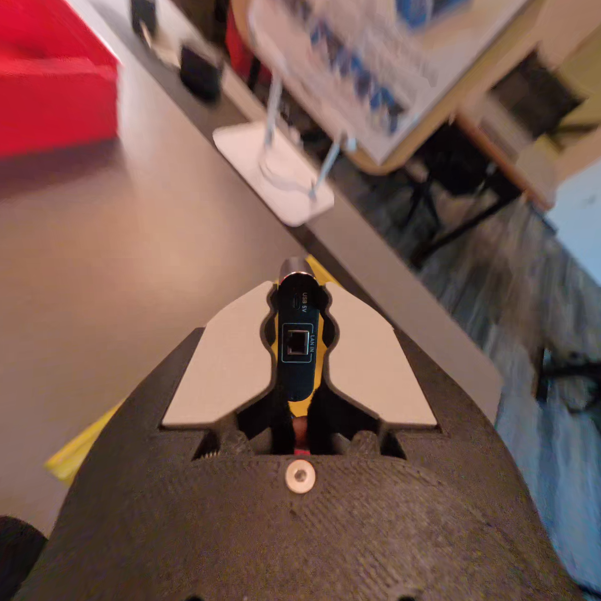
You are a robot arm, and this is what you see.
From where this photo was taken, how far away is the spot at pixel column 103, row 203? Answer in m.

approx. 0.334 m

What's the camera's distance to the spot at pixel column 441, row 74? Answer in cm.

approx. 28.9 cm

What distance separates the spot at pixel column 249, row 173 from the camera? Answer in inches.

approx. 18.3 in

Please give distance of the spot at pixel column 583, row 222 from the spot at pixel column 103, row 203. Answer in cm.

approx. 492.6 cm

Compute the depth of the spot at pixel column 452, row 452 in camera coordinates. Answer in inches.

approx. 2.3 in

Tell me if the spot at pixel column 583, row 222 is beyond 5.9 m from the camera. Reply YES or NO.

NO

